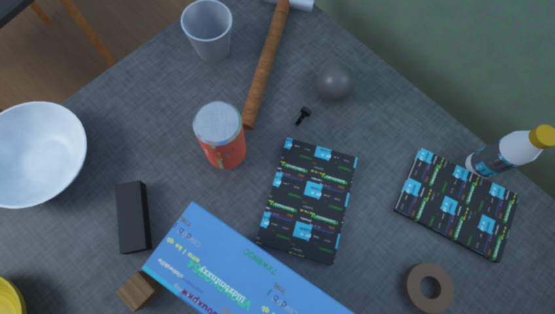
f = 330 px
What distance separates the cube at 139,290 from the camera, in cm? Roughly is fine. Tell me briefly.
Somewhere near 45 centimeters.
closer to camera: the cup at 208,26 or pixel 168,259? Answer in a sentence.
Pixel 168,259 sits closer.
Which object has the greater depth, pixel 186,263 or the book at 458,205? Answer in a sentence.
The book at 458,205 is more distant.
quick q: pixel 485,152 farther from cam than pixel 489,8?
Nope.
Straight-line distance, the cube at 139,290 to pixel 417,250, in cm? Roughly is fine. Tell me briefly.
Around 42 centimeters, point to point.
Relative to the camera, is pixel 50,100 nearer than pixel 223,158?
Nope.
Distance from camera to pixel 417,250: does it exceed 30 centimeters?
Yep.
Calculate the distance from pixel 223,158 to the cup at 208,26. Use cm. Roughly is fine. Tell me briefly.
~27 centimeters
